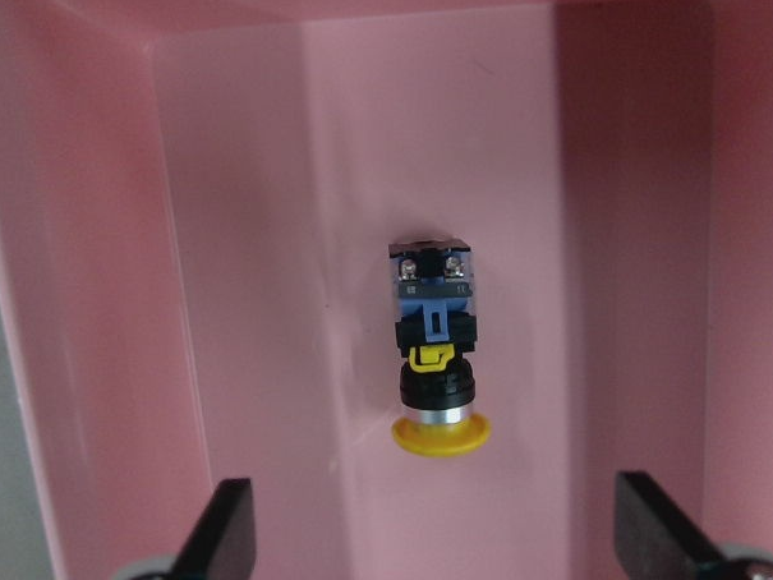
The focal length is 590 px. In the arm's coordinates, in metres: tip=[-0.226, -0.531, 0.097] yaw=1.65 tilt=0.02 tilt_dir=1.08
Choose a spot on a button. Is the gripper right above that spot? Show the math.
Button: pixel (441, 357)
Going straight down, the gripper lands at: (416, 412)
Error right in the picture ≈ 0.009 m
Error up in the picture ≈ 0.022 m
Picture right, in the arm's axes = (cos(yaw), sin(yaw)) = (cos(1.65), sin(1.65)) = (-0.079, 0.997)
Picture up, in the arm's axes = (-sin(yaw), cos(yaw)) = (-0.997, -0.079)
Move = error right × picture right + error up × picture up = 0.009 × (-0.079, 0.997) + 0.022 × (-0.997, -0.079) = (-0.023, 0.007) m
Goal = tip + move = (-0.226, -0.531) + (-0.023, 0.007) = (-0.249, -0.524) m
Length of the move = √((-0.023)² + 0.007²) = 0.024 m
Lined up (within 0.02 m)? 0.024 ≥ 0.02, so no
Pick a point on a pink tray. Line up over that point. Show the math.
Pink tray: pixel (104, 288)
Going straight down, the gripper lands at: (416, 412)
Error right in the picture ≈ -0.102 m
Error up in the picture ≈ 0.052 m
Picture right, in the arm's axes = (cos(yaw), sin(yaw)) = (cos(1.65), sin(1.65)) = (-0.079, 0.997)
Picture up, in the arm's axes = (-sin(yaw), cos(yaw)) = (-0.997, -0.079)
Move = error right × picture right + error up × picture up = -0.102 × (-0.079, 0.997) + 0.052 × (-0.997, -0.079) = (-0.044, -0.106) m
Goal = tip + move = (-0.226, -0.531) + (-0.044, -0.106) = (-0.270, -0.637) m
Length of the move = √((-0.044)² + (-0.106)²) = 0.115 m
Lined up before the move (within 0.02 m)? 0.115 ≥ 0.02, so no
